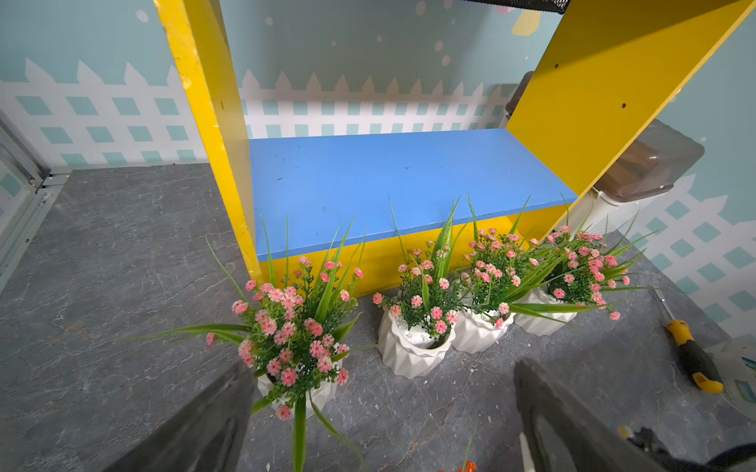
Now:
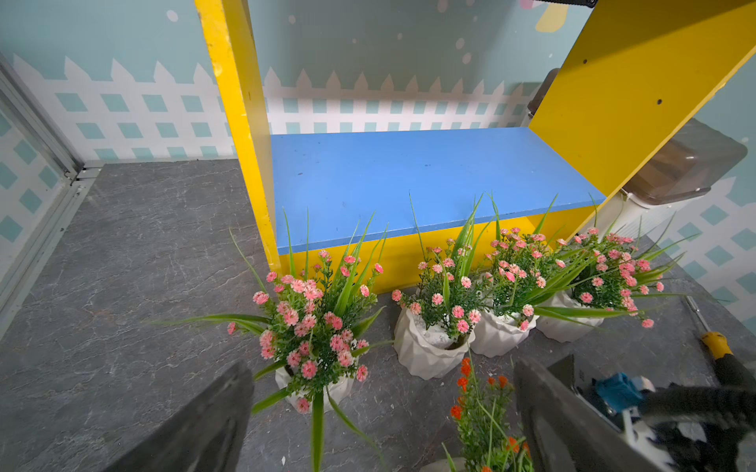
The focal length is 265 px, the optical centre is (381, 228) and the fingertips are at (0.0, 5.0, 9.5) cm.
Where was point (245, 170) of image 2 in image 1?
[219, 180]
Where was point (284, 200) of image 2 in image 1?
[262, 207]
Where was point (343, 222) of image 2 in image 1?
[323, 227]
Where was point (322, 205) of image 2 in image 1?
[302, 210]
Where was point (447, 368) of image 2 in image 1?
[429, 367]
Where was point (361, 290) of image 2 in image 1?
[341, 295]
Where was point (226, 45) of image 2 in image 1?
[194, 58]
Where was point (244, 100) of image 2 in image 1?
[215, 112]
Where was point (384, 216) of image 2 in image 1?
[363, 220]
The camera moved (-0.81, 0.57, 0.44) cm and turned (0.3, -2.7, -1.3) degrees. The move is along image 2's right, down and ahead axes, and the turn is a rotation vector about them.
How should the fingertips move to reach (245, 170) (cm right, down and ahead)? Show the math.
Match in image 1: (219, 180)
Lens distortion: small
Without the rotation = (219, 180) rotated by (-0.3, 2.7, 1.3) degrees = (237, 179)
Shift in y = 179 - 170 = 9 px, too small to triangulate
Estimated depth ≈ 19.5 cm
Right of the camera ≈ -10.0 cm
Down from the camera ≈ -4.0 cm
From the fingertips = (right, down, depth) - fingertips = (-10.0, -4.0, 19.5) - (0.0, 5.0, 9.5) = (-10.0, -9.0, 10.0) cm
If I closed now, would that point be between the fingertips? no
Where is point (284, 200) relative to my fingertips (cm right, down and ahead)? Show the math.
Match in image 1: (262, 207)
Lens distortion: small
Without the rotation = (262, 207) rotated by (-0.3, 2.7, 1.3) degrees = (277, 206)
Shift in x = 277 - 284 = -7 px, too small to triangulate
Estimated depth ≈ 31.0 cm
Right of the camera ≈ -11.3 cm
Down from the camera ≈ -3.1 cm
From the fingertips = (right, down, depth) - fingertips = (-11.3, -3.1, 31.0) - (0.0, 5.0, 9.5) = (-11.3, -8.1, 21.5) cm
If I closed now, would that point be between the fingertips? no
